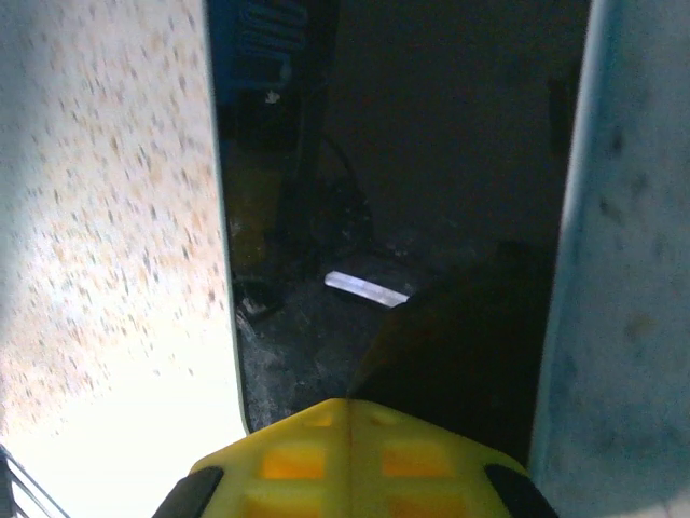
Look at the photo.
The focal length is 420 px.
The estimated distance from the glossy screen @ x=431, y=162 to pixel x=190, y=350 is 10 centimetres.
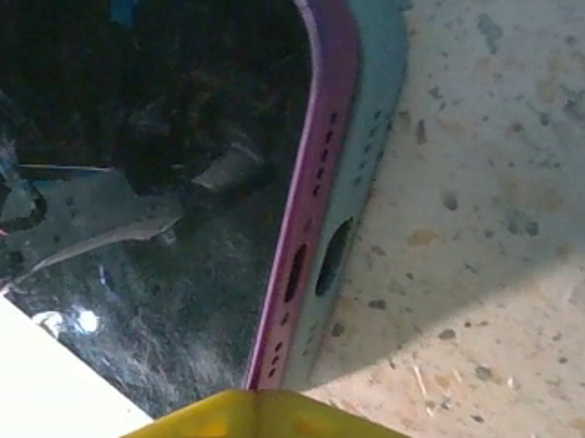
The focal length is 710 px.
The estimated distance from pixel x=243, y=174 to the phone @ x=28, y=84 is 4 centimetres.
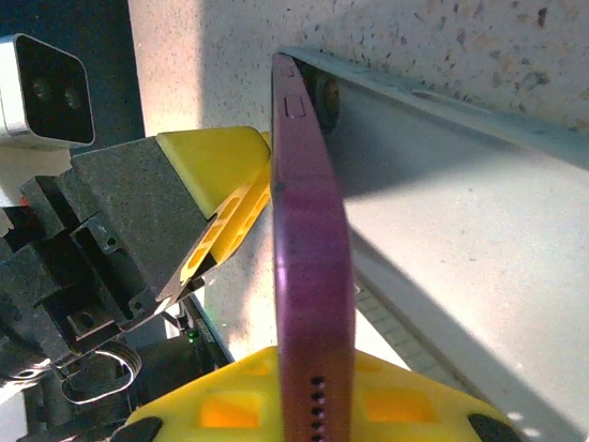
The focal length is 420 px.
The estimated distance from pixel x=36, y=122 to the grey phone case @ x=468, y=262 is 17 centimetres.
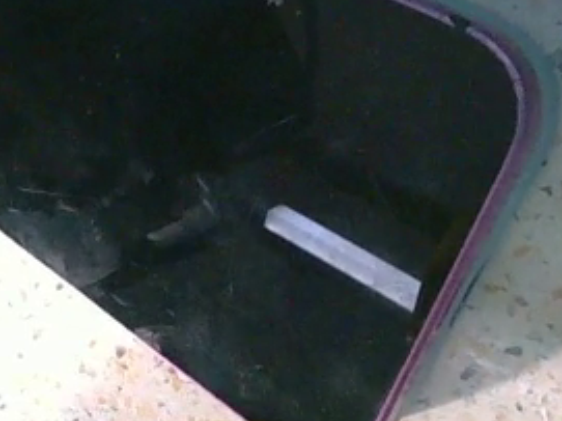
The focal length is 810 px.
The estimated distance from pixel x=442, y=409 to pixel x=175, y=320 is 5 centimetres.
